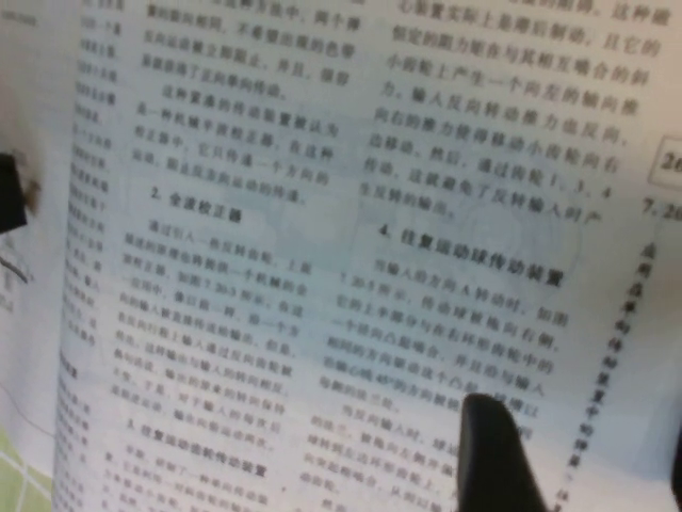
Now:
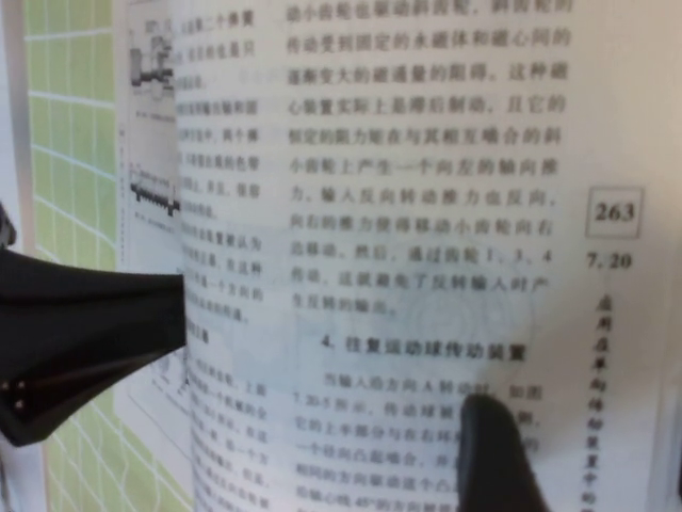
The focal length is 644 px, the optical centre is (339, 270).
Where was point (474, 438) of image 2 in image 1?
on the gripper
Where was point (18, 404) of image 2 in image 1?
out of view
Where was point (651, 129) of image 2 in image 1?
out of view
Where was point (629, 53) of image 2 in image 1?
out of view
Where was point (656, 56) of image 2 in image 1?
out of view
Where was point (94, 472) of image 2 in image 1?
out of view
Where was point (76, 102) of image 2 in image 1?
out of view
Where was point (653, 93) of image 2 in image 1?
out of view
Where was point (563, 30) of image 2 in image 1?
out of view
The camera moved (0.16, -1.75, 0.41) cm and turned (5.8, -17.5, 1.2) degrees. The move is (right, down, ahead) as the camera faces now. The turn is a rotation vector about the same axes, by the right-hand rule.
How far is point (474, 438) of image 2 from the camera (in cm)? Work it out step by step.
Same point in image 1: it moves with the camera, so can't triangulate
Estimated depth ~ 9.7 cm
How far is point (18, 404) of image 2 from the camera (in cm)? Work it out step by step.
Same point in image 1: out of view, so can't triangulate
Estimated depth ~ 20.6 cm
